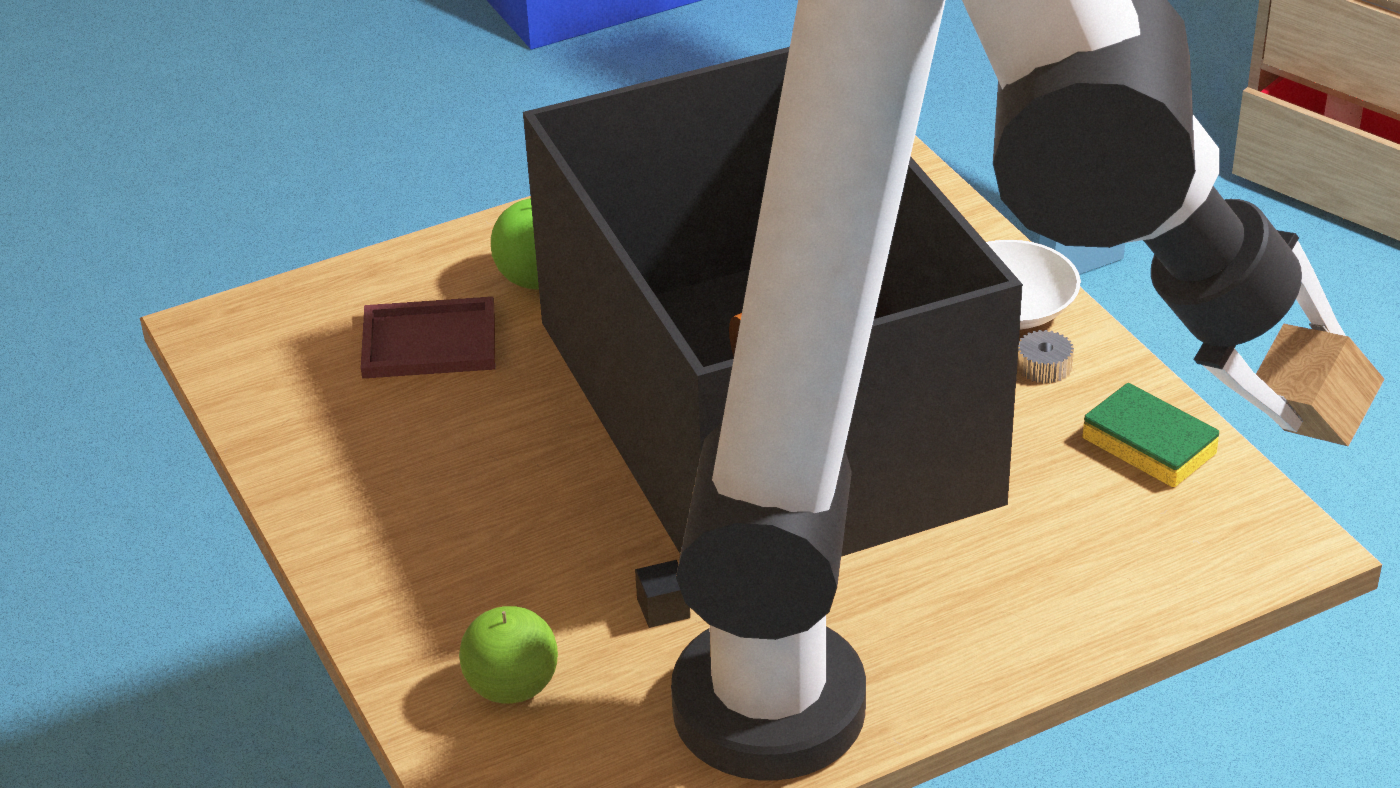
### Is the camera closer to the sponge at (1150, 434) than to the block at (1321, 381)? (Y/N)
N

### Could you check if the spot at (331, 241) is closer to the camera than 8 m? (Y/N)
Y

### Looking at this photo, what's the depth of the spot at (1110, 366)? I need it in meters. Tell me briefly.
Its depth is about 2.0 m.

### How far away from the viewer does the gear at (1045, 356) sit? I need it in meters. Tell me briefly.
Looks like 2.0 m.

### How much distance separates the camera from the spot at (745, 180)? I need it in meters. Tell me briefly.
It's 2.1 m away.

